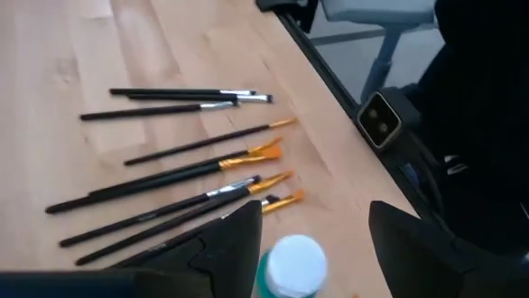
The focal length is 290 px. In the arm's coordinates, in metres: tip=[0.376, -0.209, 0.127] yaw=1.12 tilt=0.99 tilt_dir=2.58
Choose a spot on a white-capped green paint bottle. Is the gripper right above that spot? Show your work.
White-capped green paint bottle: pixel (289, 273)
Where the gripper would land: (301, 246)
Offset right in the picture ≈ -0.006 m
Offset up in the picture ≈ -0.013 m
Picture right, in the arm's axes = (cos(yaw), sin(yaw)) = (cos(1.12), sin(1.12)) = (0.436, 0.900)
Picture up, in the arm's axes = (-sin(yaw), cos(yaw)) = (-0.900, 0.436)
Move = offset right × picture right + offset up × picture up = -0.006 × (0.436, 0.900) + (-0.013) × (-0.900, 0.436) = (0.009, -0.011) m
New position = tip + move = (0.376, -0.209) + (0.009, -0.011) = (0.385, -0.220) m
Length of the move = √(0.009² + (-0.011)²) = 0.014 m
Lined up (within 0.02 m)? 0.014 < 0.02, so yes
